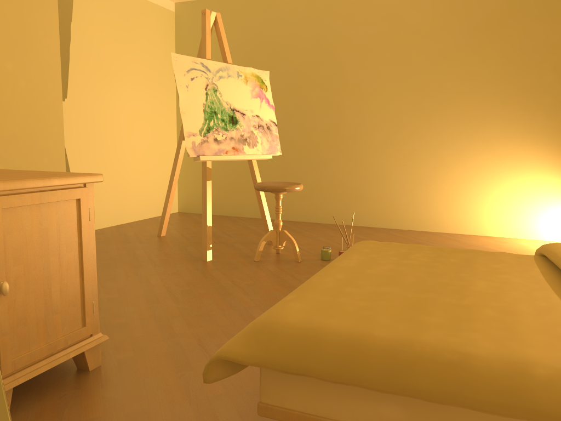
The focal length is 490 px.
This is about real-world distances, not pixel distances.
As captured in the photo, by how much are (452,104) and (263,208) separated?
206 cm

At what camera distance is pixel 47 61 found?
2334 millimetres

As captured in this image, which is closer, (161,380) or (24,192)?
(24,192)

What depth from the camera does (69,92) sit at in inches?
166

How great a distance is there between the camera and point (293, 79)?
5.08m

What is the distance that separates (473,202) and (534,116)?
91 cm

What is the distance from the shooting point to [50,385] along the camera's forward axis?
168 centimetres

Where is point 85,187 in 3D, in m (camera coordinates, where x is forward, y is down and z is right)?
(1.69, -0.08, -0.68)

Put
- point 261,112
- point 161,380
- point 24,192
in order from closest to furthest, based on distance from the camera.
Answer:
point 24,192 < point 161,380 < point 261,112

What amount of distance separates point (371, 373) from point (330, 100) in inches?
167

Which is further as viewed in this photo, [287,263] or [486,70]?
[486,70]

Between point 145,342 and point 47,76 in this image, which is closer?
point 145,342

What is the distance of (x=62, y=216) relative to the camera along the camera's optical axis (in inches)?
63.5

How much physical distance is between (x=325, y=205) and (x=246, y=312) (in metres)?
2.83

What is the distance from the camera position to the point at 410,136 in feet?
15.4

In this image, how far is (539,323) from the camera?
1.15 m

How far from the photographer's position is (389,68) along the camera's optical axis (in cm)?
469

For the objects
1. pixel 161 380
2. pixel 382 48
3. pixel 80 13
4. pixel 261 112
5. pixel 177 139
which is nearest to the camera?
pixel 161 380

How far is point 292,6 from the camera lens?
499 centimetres

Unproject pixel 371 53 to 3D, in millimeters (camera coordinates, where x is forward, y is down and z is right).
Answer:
(4743, -1527, 891)

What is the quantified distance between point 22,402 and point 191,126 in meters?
2.18

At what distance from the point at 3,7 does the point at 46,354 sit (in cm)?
151

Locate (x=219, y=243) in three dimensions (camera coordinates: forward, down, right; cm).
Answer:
(407, 27, -51)
